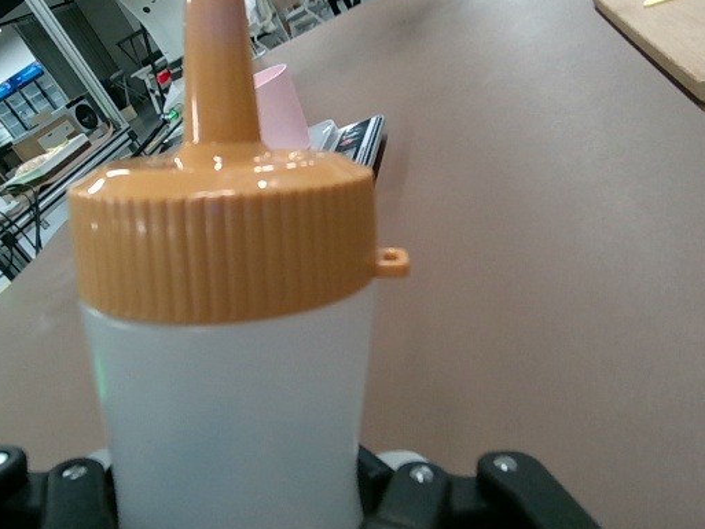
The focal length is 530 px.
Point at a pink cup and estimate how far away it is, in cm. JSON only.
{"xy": [282, 120], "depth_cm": 51.3}
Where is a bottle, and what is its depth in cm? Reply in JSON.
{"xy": [231, 261], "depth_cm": 7.2}
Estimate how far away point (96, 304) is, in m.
0.080
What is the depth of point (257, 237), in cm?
7.3
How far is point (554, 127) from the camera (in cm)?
41.8
